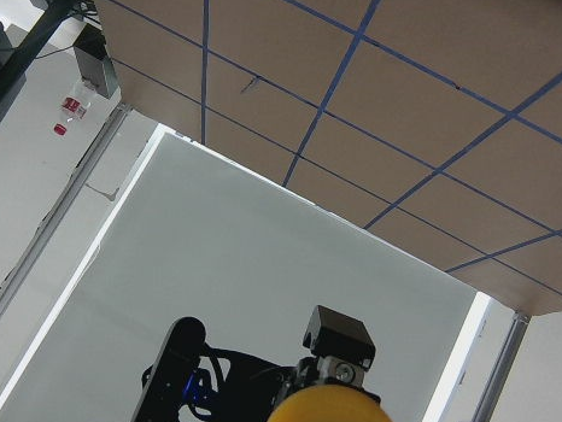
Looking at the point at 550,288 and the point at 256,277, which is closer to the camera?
the point at 550,288

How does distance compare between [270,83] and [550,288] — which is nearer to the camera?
[270,83]

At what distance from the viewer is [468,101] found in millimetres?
815

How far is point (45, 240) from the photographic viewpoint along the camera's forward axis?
51.92 inches

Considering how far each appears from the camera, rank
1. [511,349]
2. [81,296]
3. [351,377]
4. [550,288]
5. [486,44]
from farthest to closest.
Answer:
[81,296]
[511,349]
[550,288]
[486,44]
[351,377]

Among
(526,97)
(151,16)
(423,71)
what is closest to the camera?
(526,97)

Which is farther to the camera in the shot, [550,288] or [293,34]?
[550,288]

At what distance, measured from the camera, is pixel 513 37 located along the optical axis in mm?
672

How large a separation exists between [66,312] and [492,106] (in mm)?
2079

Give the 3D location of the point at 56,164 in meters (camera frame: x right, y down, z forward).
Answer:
(-1.039, -0.215, 2.531)

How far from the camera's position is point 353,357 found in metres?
0.25

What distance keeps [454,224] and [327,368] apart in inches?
40.64

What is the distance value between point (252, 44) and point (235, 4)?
0.09 m

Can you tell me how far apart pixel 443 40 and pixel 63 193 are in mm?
979

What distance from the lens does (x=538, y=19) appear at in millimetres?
633

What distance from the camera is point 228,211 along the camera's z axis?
2544 mm

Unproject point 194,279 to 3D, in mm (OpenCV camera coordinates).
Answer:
(-385, 304, 2462)

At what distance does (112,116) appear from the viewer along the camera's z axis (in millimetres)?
1424

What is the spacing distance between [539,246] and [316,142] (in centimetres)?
48.1

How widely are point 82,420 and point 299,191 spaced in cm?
152.9

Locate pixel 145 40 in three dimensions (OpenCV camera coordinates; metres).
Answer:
(-0.266, -0.334, 1.092)

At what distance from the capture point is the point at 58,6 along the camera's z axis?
1.18 meters

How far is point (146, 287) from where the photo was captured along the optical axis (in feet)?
7.98
